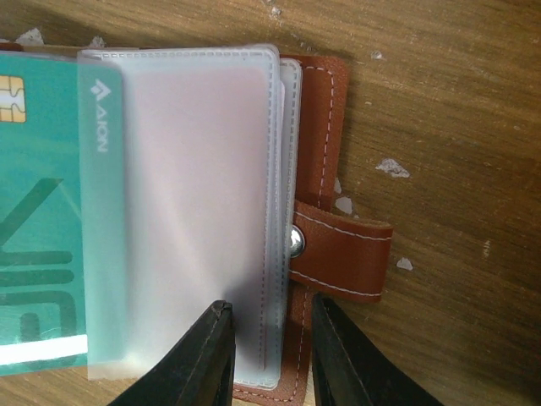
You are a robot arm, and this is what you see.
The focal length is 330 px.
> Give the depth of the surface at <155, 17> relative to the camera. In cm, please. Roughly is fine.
10 cm
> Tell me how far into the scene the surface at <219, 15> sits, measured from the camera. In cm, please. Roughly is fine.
9 cm
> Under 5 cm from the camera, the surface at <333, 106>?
no
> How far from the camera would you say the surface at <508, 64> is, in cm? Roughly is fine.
8 cm
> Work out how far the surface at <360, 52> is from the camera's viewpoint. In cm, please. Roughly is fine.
9 cm
